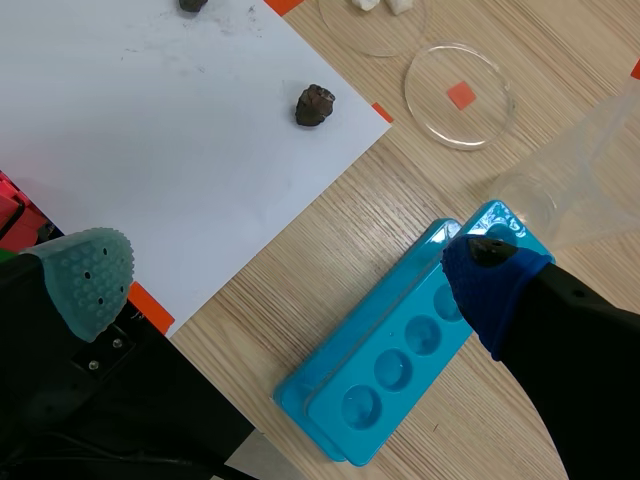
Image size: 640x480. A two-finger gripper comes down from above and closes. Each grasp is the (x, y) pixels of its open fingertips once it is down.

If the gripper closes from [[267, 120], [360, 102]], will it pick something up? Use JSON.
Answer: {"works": true}

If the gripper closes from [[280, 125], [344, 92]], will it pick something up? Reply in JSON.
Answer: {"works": true}

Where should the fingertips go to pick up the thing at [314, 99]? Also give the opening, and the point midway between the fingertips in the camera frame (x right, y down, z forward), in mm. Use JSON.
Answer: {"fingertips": [[283, 100], [342, 122]], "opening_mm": 45, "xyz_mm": [-9, -91, 280]}

